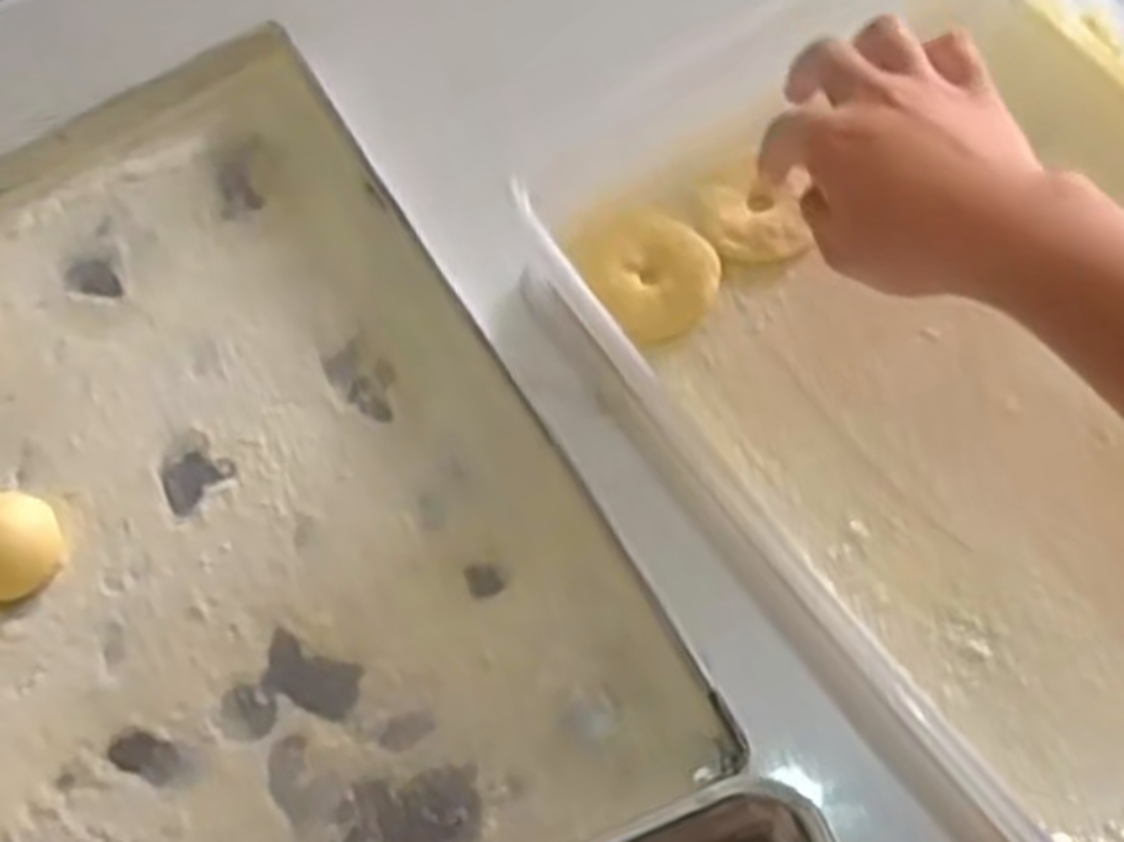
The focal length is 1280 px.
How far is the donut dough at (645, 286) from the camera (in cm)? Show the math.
Edge pixels: (608, 215), (700, 327)
True span: about 6.3 cm
Span in the image = sqrt((700 - 608)^2 + (327 - 215)^2) = 145 px
Distance = focal length * true span / span in the image = 1280 * 6.3 / 145 = 55.6 cm
